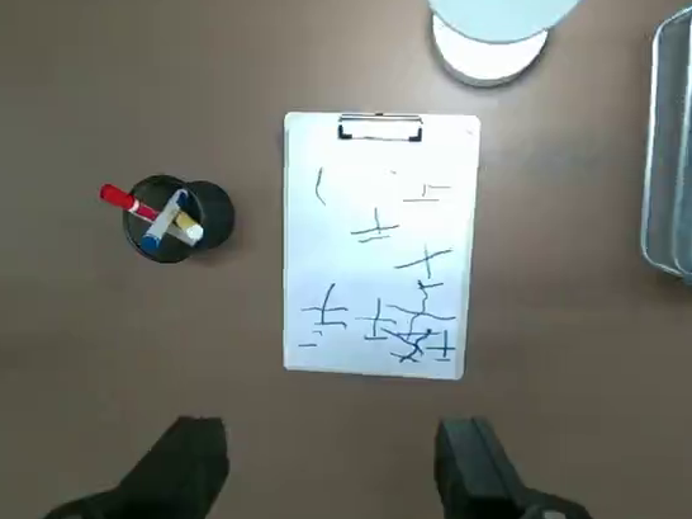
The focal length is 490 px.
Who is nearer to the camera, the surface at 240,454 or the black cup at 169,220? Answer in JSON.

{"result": "black cup at 169,220"}

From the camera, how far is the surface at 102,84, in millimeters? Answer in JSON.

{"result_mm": 599}

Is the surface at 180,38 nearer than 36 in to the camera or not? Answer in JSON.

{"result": true}

